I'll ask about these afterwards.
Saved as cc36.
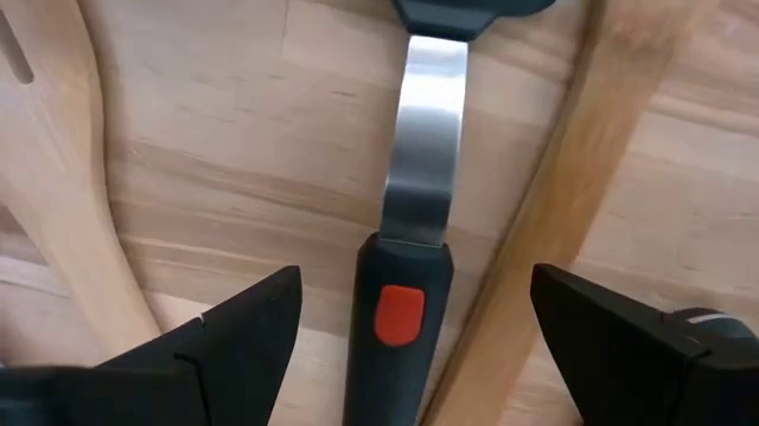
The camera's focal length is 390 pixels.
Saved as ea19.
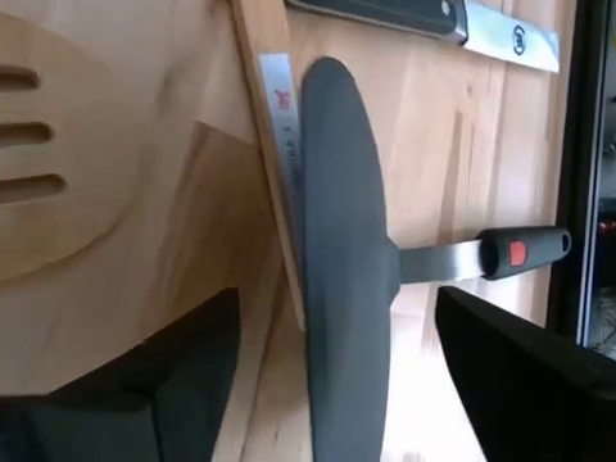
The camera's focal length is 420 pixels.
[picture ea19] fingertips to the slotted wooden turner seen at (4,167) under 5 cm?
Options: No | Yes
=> No
